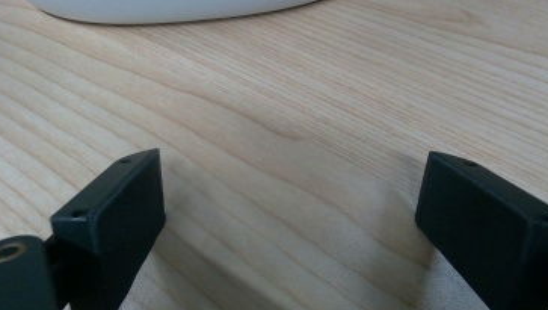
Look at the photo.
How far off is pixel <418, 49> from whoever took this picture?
0.136 m
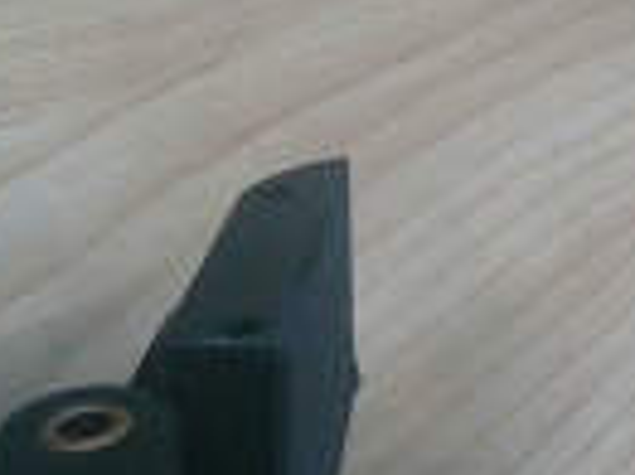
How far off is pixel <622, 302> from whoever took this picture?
0.161 m
